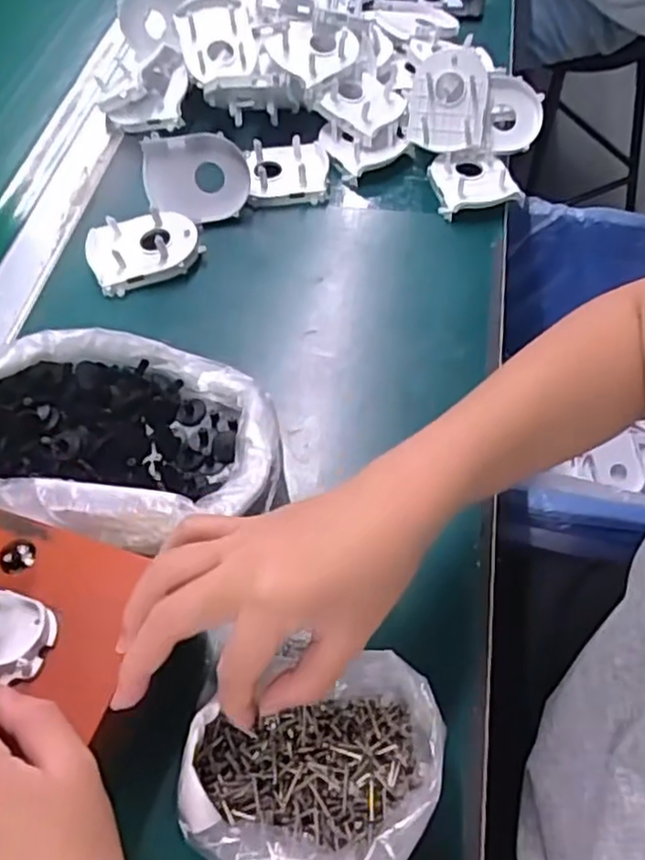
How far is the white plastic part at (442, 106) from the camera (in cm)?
58.9
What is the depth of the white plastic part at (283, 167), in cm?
58.8
